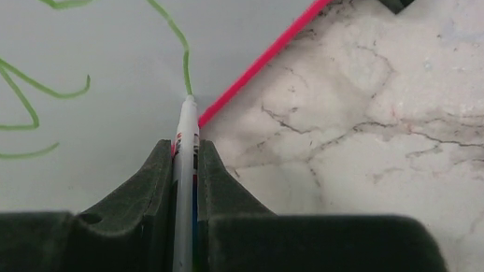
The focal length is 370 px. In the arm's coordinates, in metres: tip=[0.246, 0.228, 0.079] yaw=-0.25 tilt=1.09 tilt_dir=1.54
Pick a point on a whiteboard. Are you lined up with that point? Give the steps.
Whiteboard: at (37, 100)
Going straight down, the gripper lands at: (239, 154)
Gap right in the picture: about -0.072 m
Gap up in the picture: about 0.025 m
Picture right, in the arm's axes = (cos(yaw), sin(yaw)) = (cos(-0.25), sin(-0.25)) = (0.969, -0.247)
Picture up, in the arm's axes = (-sin(yaw), cos(yaw)) = (0.247, 0.969)
Move = gap right * picture right + gap up * picture up = -0.072 * (0.969, -0.247) + 0.025 * (0.247, 0.969) = (-0.064, 0.042) m
New position = tip + move = (0.246, 0.228) + (-0.064, 0.042) = (0.182, 0.270) m
Distance to move = sqrt((-0.064)^2 + 0.042^2) = 0.077 m
Lined up (within 0.02 m)? 0.077 >= 0.02, so no
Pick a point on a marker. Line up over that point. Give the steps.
Marker: at (187, 132)
Going straight down, the gripper lands at: (239, 154)
Gap right in the picture: about 0.000 m
Gap up in the picture: about 0.007 m
Picture right, in the arm's axes = (cos(yaw), sin(yaw)) = (cos(-0.25), sin(-0.25)) = (0.969, -0.247)
Picture up, in the arm's axes = (-sin(yaw), cos(yaw)) = (0.247, 0.969)
Move = gap right * picture right + gap up * picture up = 0.000 * (0.969, -0.247) + 0.007 * (0.247, 0.969) = (0.002, 0.007) m
New position = tip + move = (0.246, 0.228) + (0.002, 0.007) = (0.248, 0.235) m
Distance to move = sqrt(0.002^2 + 0.007^2) = 0.007 m
Already lined up (within 0.02 m)? 0.007 < 0.02, so yes
